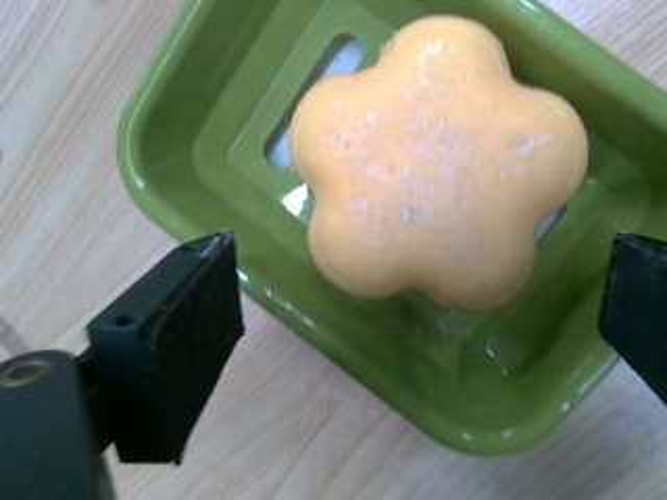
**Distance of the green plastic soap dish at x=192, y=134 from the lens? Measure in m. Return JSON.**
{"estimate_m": 0.122}

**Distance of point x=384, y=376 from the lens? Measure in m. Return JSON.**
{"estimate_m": 0.108}

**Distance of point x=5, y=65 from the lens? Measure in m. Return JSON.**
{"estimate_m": 0.163}

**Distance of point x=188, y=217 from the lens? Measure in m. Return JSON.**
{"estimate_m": 0.108}

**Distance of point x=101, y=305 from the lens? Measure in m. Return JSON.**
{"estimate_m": 0.169}

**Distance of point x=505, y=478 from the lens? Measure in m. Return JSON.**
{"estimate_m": 0.141}

